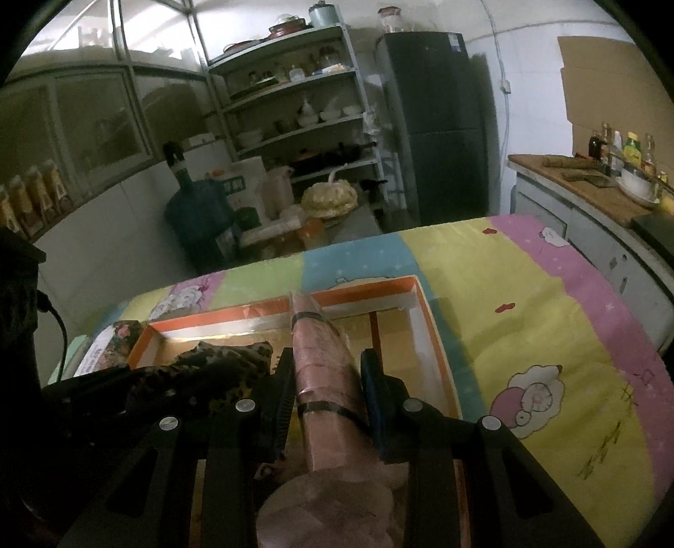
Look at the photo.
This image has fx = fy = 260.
[request] What depth would a depth sensor at the camera report for the pink roll located at column 324, row 366?
[reply] It's roughly 98 mm from the lens.
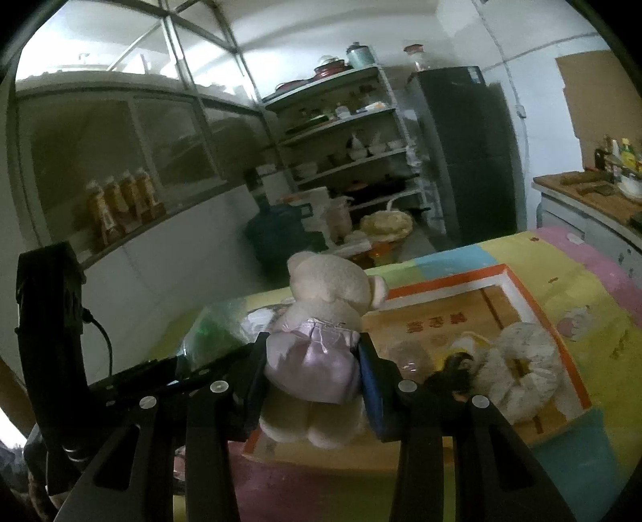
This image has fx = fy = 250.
[request] What depth would a depth sensor at the camera report for the lilac dress located at column 321, row 341?
[reply] It's roughly 103 mm from the lens.
